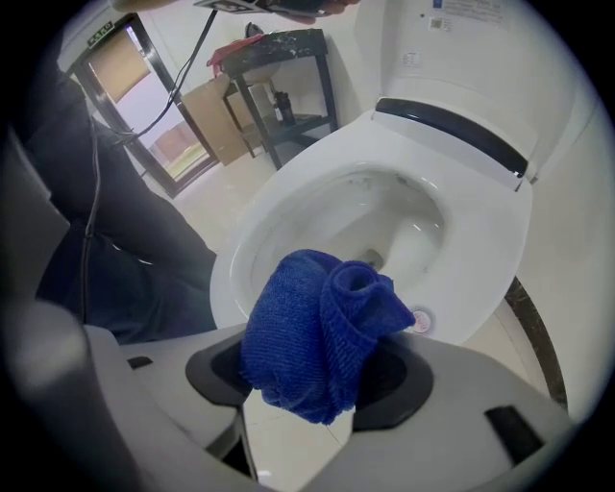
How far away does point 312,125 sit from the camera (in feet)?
2.41

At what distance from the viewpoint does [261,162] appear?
4.587 feet

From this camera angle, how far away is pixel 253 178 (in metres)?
1.28

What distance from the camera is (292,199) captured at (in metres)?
0.22

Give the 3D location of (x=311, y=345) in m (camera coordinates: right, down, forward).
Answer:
(0.002, 0.052, 0.066)

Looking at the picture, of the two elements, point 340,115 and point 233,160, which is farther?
point 233,160

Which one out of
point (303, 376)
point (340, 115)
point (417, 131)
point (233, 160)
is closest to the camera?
point (303, 376)

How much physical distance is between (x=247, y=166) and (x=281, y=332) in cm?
179.1

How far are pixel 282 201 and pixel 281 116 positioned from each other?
0.90 m

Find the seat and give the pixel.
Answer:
(480,259)

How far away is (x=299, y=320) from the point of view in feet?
0.23

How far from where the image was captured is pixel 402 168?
0.20 metres

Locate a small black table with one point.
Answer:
(279, 86)

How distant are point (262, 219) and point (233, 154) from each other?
207.3 centimetres

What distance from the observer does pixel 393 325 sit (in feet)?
0.21

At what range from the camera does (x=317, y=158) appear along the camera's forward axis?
232 millimetres

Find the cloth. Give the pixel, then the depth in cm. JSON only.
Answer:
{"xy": [316, 332], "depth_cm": 6.8}

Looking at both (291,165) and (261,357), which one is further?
(291,165)

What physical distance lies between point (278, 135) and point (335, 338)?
0.92 meters

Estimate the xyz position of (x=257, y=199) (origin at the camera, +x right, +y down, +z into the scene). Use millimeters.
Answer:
(-84, -75, 224)
